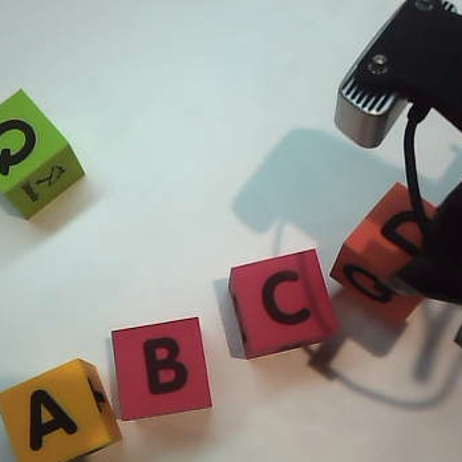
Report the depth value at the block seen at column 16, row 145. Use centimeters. ~37.5 centimeters.
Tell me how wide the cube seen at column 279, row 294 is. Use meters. ~0.053 meters.
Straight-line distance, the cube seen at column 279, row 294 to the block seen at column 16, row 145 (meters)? ~0.186 meters.
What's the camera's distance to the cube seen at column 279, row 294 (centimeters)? ~34.5 centimeters.
